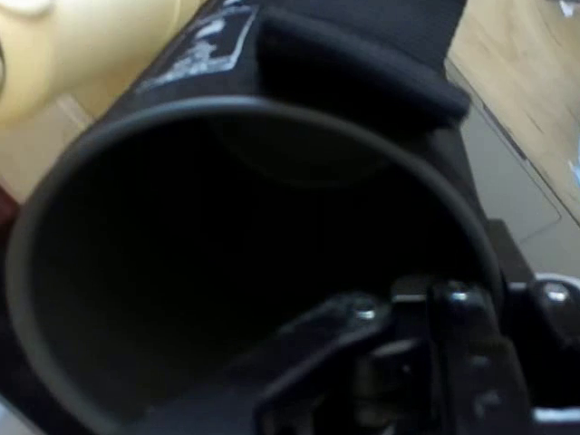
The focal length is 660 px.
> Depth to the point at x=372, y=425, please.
12.4 cm
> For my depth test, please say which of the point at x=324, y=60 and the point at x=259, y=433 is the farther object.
the point at x=324, y=60
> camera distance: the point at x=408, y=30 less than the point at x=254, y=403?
no
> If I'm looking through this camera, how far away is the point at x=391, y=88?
12.3 cm
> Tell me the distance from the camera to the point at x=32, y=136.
57.2 cm
